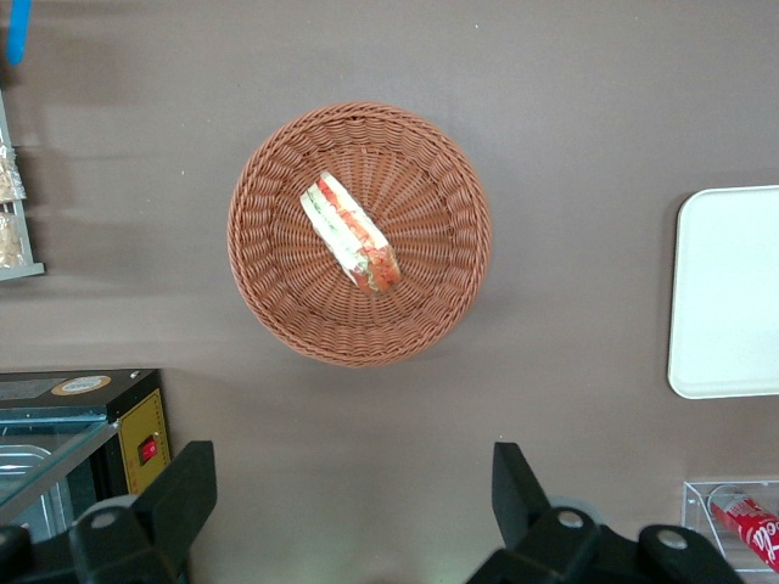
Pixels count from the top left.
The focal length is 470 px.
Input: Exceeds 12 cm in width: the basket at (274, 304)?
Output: Yep
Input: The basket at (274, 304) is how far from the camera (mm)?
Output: 555
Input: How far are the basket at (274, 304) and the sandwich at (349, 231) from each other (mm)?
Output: 149
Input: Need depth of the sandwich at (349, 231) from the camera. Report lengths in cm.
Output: 46.8
